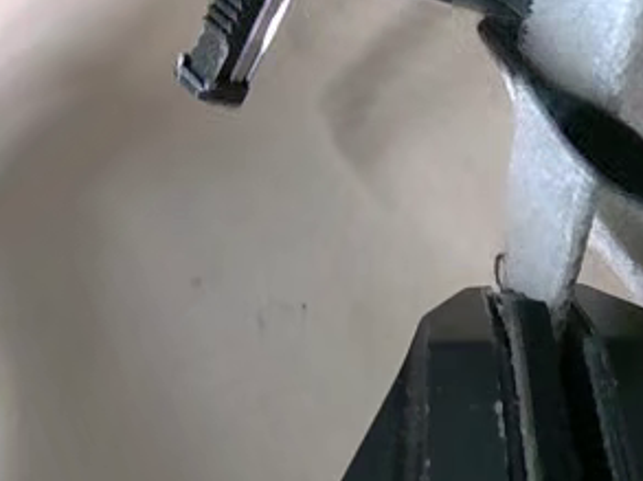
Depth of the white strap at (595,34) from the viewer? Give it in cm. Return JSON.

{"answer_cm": 6.9}

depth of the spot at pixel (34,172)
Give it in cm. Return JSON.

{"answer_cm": 29.6}

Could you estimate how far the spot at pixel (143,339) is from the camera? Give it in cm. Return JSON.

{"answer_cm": 21.6}

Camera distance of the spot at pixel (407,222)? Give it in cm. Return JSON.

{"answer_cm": 17.3}

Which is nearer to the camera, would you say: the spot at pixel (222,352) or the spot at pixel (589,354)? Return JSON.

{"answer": "spot at pixel (589,354)"}

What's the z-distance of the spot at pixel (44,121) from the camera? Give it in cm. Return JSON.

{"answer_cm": 30.8}

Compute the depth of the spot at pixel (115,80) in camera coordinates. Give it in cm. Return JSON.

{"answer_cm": 28.6}

